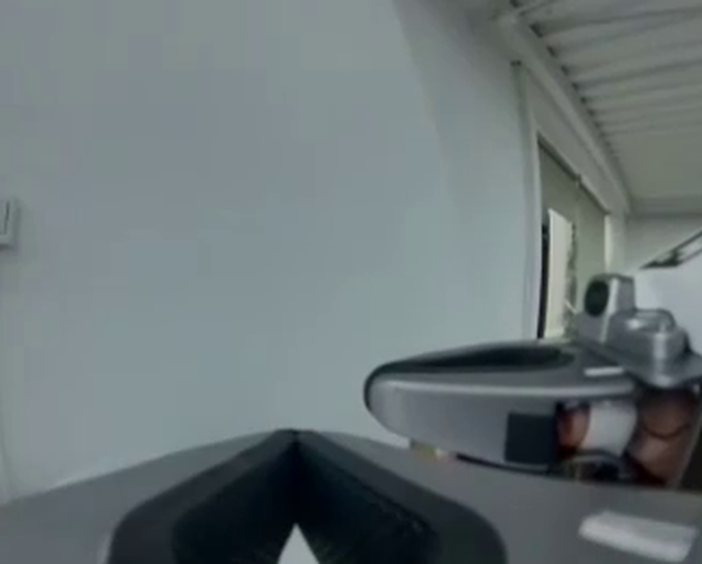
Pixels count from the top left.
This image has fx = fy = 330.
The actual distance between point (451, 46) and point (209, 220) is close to 1.190 meters.
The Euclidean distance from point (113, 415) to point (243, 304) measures 0.336 meters.
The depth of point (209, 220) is 0.582 meters.
